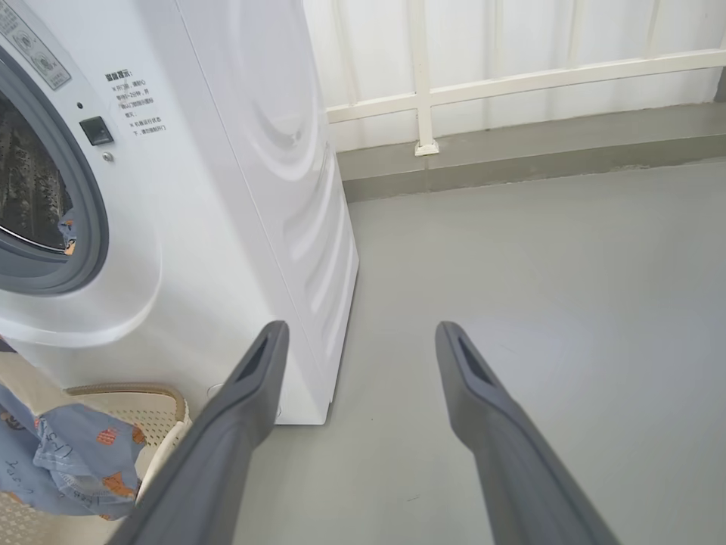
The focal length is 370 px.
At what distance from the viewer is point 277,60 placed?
0.405 metres

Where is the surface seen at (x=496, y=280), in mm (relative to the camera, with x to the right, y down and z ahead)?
(239, 14, 670)

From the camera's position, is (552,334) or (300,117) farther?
(552,334)

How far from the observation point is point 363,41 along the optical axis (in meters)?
0.845

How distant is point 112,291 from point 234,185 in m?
0.212

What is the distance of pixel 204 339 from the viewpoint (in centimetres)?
40.9

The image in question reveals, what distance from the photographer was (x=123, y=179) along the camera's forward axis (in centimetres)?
30.3

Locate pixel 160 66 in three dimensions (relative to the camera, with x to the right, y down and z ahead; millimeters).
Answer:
(-133, -136, 235)

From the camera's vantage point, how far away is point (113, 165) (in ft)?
0.975

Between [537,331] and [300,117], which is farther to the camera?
[537,331]

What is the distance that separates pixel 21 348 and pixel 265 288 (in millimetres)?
388

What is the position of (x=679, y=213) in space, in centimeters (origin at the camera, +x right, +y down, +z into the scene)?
(59.7, -11.0, 69.6)

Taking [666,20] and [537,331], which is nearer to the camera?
[537,331]

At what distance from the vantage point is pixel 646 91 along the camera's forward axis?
0.915 meters

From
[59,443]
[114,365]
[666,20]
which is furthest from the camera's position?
[666,20]

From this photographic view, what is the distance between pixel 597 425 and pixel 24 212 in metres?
0.833

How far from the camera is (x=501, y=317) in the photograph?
60.3 centimetres

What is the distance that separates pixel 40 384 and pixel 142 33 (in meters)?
0.322

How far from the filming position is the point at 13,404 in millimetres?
319

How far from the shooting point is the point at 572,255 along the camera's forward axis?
675mm

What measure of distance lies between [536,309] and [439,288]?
16.5 cm

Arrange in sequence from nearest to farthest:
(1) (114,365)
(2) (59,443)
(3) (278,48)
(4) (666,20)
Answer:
(2) (59,443), (3) (278,48), (1) (114,365), (4) (666,20)

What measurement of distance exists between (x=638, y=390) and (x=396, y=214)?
0.603m
